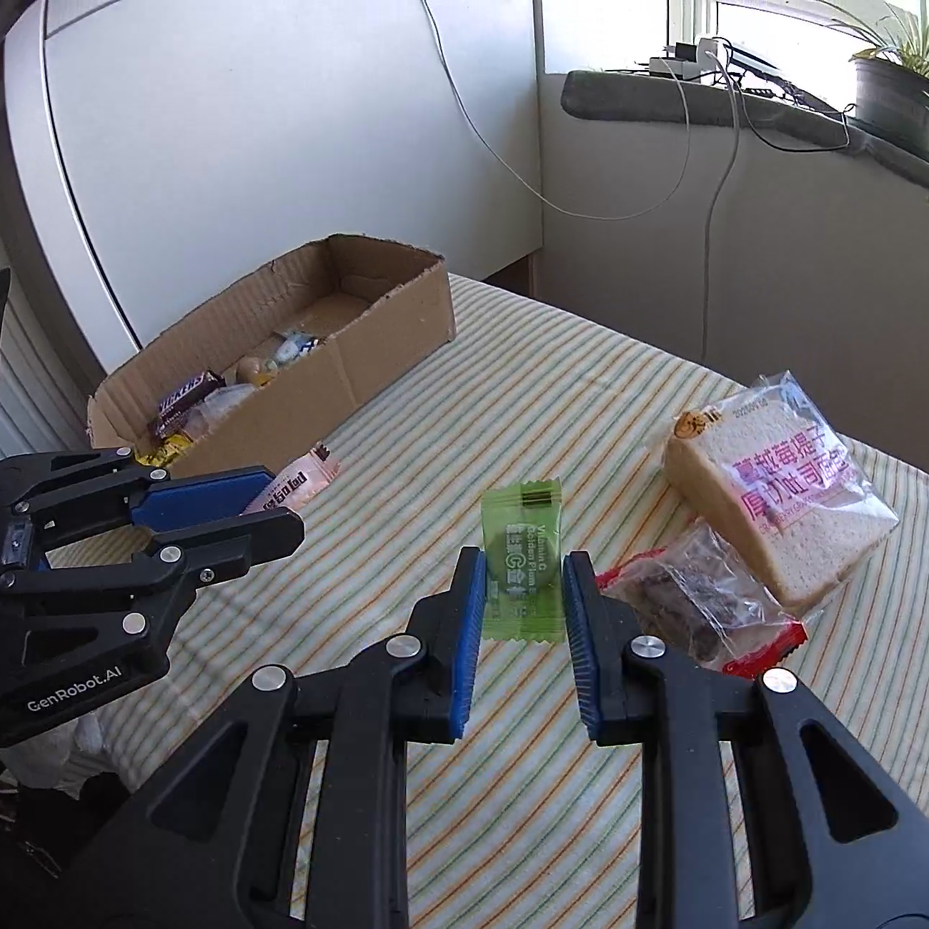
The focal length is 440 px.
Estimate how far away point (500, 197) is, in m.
0.58
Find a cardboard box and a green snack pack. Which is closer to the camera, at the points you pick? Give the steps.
Cardboard box: pixel (391, 295), depth ~ 24.3 cm
Green snack pack: pixel (522, 514), depth ~ 13.0 cm
Depths: 13.0 < 24.3
Closer to the camera: green snack pack
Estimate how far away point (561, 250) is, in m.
0.70
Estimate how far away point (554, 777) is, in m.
0.14
